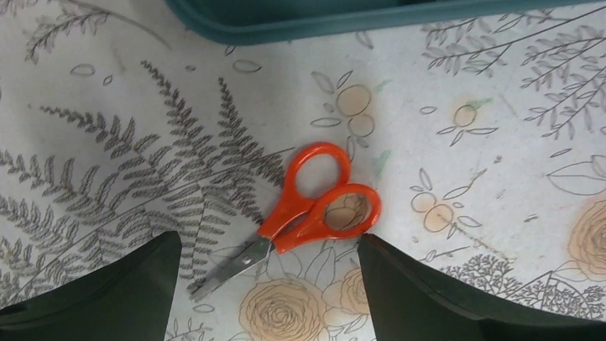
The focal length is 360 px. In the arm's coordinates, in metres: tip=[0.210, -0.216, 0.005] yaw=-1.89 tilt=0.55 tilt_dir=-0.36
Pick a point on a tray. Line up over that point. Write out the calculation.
Tray: pixel (236, 16)
Spot straight below the gripper: (271, 238)
Gap right in the picture ≈ -0.012 m
Gap up in the picture ≈ 0.084 m
Picture right, in the arm's axes = (cos(yaw), sin(yaw)) = (cos(-1.89), sin(-1.89)) = (-0.314, -0.949)
Picture up, in the arm's axes = (-sin(yaw), cos(yaw)) = (0.949, -0.314)
Move = gap right · picture right + gap up · picture up = -0.012 · (-0.314, -0.949) + 0.084 · (0.949, -0.314) = (0.083, -0.015) m
Target = tip + move = (0.210, -0.216) + (0.083, -0.015) = (0.293, -0.231) m
Length of the move = √(0.083² + (-0.015)²) = 0.084 m
Lined up before the move (within 0.02 m)? 0.084 ≥ 0.02, so no
